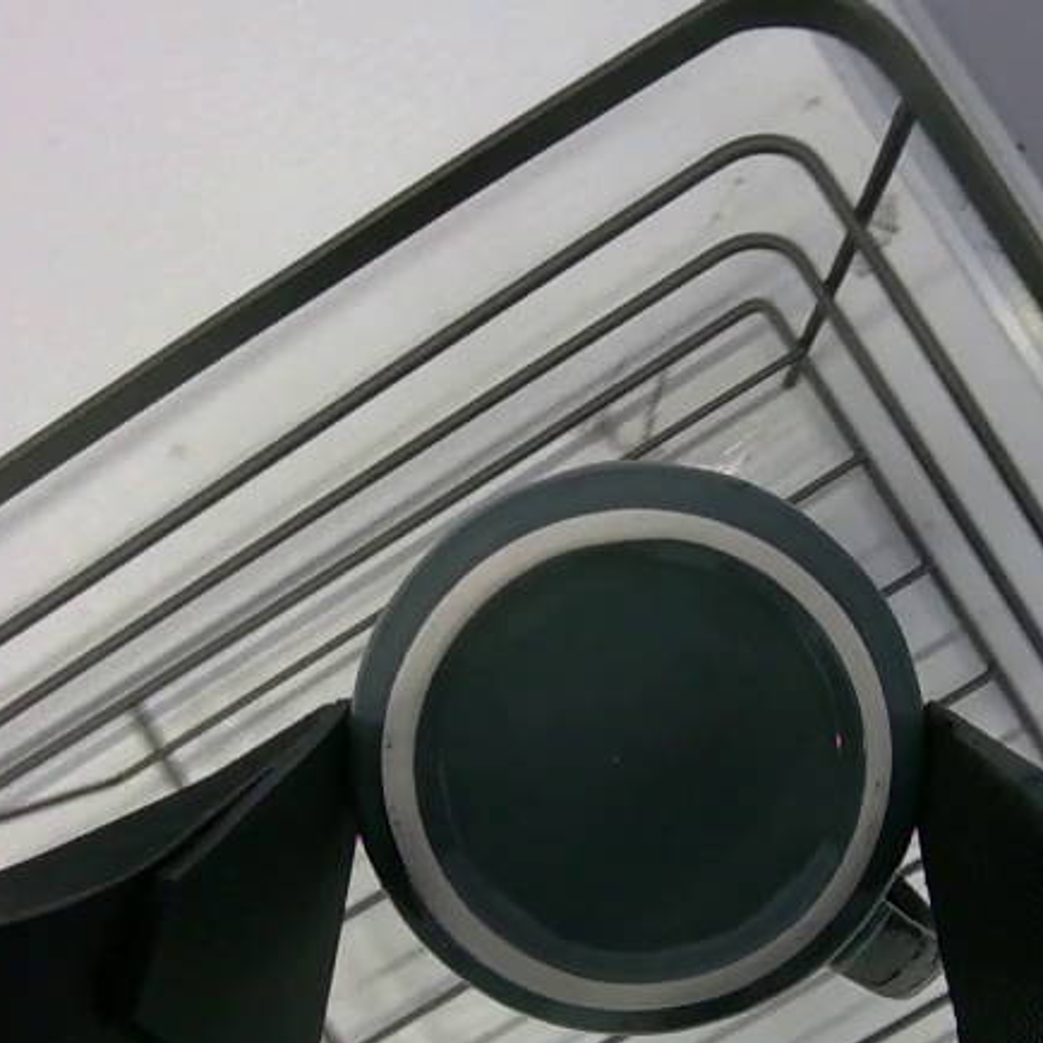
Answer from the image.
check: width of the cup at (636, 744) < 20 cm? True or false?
true
